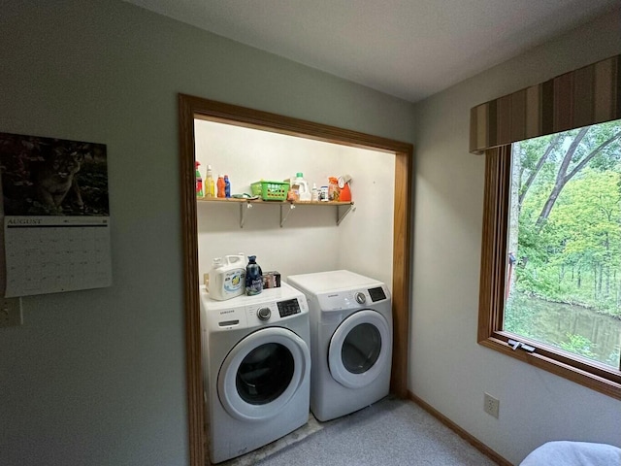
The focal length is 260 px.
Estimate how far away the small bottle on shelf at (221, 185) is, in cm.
203.3
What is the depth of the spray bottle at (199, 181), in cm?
191.3
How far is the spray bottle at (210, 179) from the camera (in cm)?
198.8
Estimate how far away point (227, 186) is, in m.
2.04
